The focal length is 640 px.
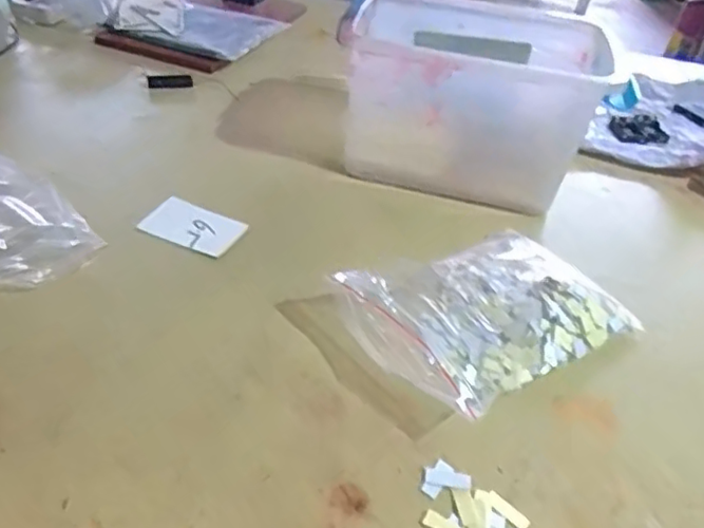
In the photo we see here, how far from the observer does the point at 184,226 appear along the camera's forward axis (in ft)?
1.97

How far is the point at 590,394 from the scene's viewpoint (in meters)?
0.51

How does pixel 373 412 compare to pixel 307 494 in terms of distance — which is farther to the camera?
pixel 373 412

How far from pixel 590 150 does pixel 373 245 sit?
0.34 meters

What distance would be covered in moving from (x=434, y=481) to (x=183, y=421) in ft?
0.56

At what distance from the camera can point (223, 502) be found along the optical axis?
391mm

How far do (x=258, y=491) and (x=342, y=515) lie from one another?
2.14 inches

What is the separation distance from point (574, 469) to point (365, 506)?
0.15 meters

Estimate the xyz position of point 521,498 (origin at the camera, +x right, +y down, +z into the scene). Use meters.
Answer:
(0.107, 0.150, 0.426)

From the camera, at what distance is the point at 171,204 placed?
62.9 centimetres

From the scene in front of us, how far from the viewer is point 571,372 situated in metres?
0.52

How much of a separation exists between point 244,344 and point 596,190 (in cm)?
46.3

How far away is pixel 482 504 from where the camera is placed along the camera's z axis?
1.367ft

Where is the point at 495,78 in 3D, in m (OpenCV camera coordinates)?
(0.130, -0.171, 0.605)

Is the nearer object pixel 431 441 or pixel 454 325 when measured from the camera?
pixel 431 441

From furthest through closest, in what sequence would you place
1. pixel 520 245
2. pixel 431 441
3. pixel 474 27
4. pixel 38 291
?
pixel 474 27 > pixel 520 245 > pixel 38 291 > pixel 431 441

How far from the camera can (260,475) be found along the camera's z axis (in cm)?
40.8

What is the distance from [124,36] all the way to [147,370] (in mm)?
659

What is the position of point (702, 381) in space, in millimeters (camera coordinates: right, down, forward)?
(269, 91, 529)

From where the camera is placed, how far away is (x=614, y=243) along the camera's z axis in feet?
2.24

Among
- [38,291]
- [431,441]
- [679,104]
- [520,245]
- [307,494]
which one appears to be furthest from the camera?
[679,104]

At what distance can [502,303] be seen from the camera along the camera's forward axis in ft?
1.74

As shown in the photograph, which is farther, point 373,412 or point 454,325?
point 454,325
